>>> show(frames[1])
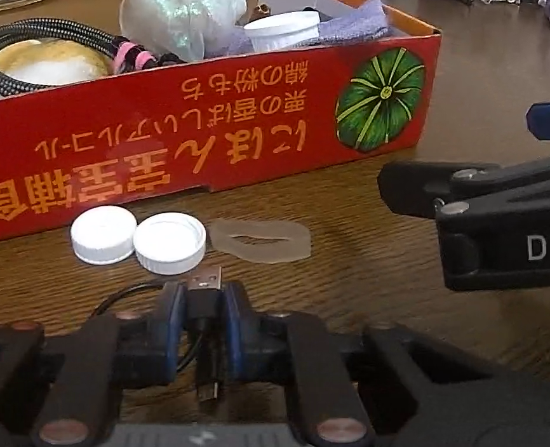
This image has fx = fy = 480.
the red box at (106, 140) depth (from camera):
18.2 centimeters
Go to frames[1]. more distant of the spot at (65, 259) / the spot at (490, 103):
the spot at (490, 103)
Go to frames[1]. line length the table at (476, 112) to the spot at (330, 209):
17.4 centimeters
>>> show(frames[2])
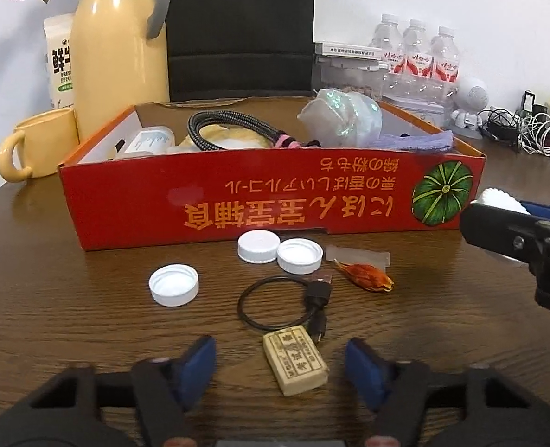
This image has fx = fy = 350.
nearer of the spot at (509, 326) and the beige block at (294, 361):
the beige block at (294, 361)
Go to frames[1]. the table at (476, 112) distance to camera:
32.2 centimeters
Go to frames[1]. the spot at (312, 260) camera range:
19.8 centimeters
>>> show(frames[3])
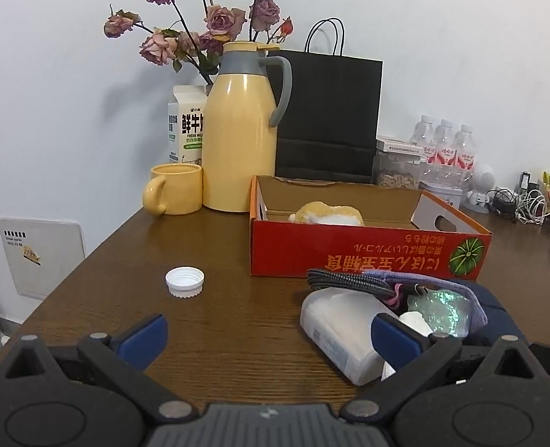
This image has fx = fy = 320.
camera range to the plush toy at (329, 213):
44.2 centimeters
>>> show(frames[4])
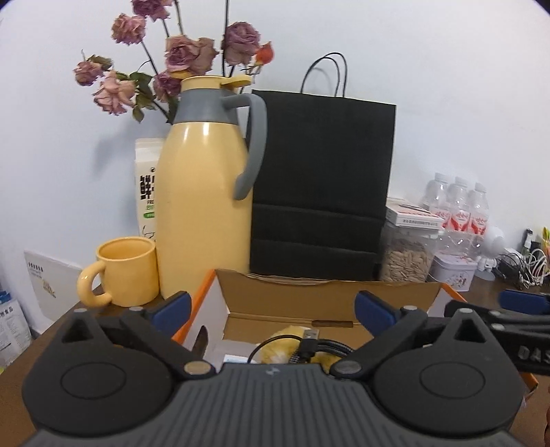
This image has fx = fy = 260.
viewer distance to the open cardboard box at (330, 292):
31.4 centimeters
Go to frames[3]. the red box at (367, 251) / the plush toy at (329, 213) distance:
10.0 centimeters
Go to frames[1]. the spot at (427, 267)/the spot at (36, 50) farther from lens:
the spot at (36, 50)
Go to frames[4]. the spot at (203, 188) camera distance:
28.9 centimeters
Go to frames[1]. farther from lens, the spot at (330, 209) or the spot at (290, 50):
the spot at (330, 209)
